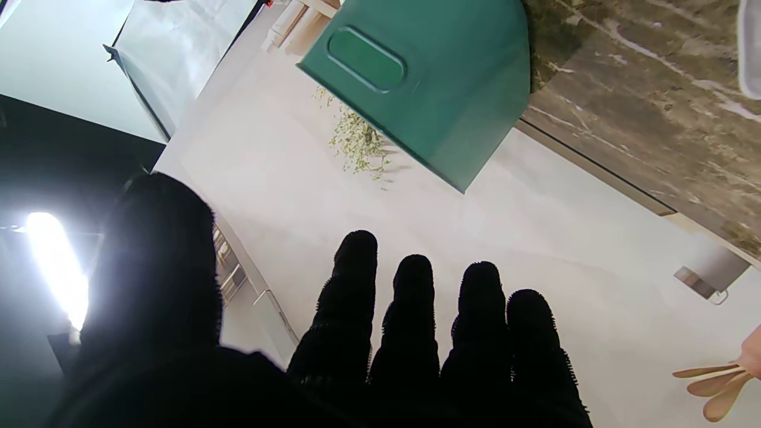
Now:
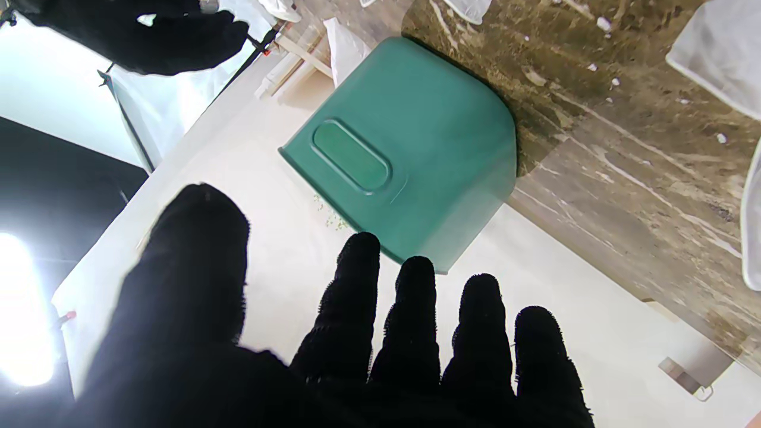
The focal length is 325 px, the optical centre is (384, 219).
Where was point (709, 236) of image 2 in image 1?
[721, 101]
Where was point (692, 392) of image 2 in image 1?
[707, 297]
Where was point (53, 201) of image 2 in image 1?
[80, 179]
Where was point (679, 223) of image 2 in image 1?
[691, 94]
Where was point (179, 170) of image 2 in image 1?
[196, 132]
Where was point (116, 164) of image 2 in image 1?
[136, 141]
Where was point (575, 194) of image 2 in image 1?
[590, 92]
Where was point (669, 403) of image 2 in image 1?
[683, 309]
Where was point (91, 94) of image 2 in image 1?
[99, 70]
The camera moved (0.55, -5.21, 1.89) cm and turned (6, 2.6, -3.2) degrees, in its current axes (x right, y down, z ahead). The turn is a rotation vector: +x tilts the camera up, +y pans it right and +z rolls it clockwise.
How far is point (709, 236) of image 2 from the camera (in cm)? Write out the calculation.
In image 1: (721, 101)
Lens distortion: too large to triangulate
Estimated depth ≈ 19.8 cm
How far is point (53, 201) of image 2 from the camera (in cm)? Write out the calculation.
In image 1: (80, 179)
Lens distortion: small
Corrected for the turn = (80, 179) rotated by (-6, -2.6, 3.2) degrees = (56, 194)
Parallax in y = 194 - 201 = -7 px, too small to triangulate
Estimated depth ≈ 221.3 cm
